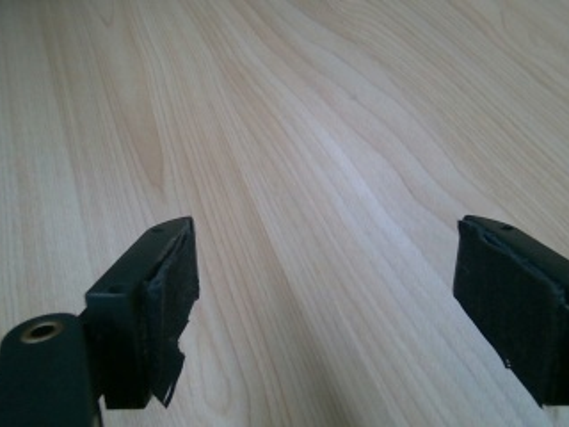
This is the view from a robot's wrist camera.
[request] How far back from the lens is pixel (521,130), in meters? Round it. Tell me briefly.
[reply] It's about 0.19 m away.
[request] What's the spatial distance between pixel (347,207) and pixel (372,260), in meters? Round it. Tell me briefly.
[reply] Approximately 0.03 m.
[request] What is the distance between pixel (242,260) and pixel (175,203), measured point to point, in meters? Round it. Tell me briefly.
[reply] 0.04 m or so.
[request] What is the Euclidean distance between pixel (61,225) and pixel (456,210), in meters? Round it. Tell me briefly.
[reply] Around 0.18 m, point to point.
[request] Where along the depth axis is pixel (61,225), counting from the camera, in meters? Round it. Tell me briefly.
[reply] 0.18 m or so.
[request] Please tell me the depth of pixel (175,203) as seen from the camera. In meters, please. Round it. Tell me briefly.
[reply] 0.18 m or so.
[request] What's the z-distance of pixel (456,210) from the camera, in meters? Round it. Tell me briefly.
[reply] 0.17 m or so.
